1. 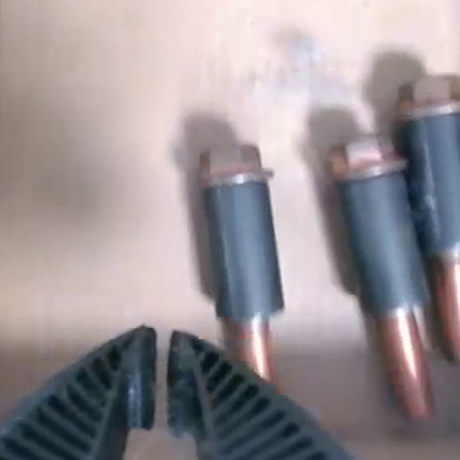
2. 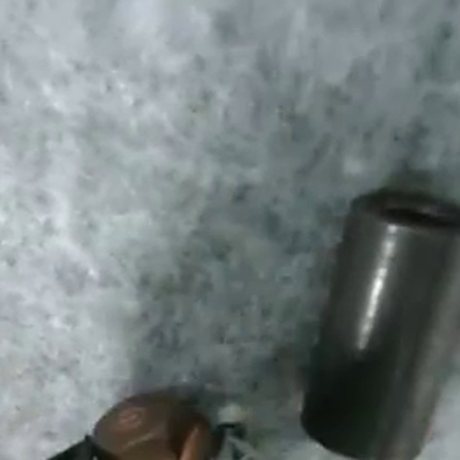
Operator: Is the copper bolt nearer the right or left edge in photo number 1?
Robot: right
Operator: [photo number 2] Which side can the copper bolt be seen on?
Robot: left
